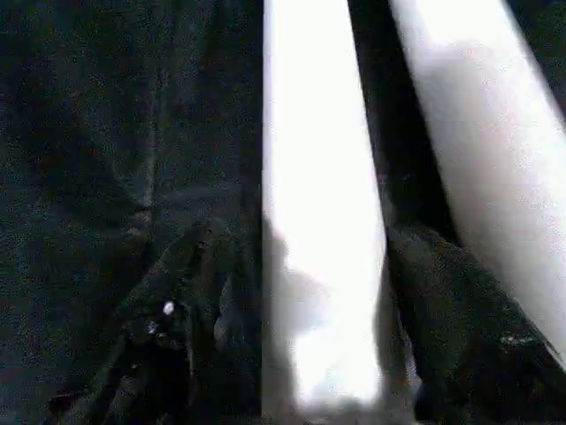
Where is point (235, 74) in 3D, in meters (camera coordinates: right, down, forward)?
(-0.022, -0.067, 0.168)

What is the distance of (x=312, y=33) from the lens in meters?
0.125

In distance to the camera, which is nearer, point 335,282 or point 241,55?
point 335,282

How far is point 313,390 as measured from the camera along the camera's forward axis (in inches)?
3.29

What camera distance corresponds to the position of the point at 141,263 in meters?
0.139

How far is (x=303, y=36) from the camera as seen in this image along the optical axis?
4.88 inches

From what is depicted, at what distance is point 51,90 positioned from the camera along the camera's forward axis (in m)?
0.167

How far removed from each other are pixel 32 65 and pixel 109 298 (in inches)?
4.97

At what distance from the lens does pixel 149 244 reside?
0.142 metres

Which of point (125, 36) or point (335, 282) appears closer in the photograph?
point (335, 282)

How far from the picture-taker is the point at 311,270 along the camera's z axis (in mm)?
91

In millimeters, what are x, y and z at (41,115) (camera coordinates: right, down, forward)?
(-112, -46, 163)

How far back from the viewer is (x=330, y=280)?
0.090m

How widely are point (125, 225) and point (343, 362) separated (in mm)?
104

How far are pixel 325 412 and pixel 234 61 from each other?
0.504ft

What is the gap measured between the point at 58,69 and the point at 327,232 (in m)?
0.163
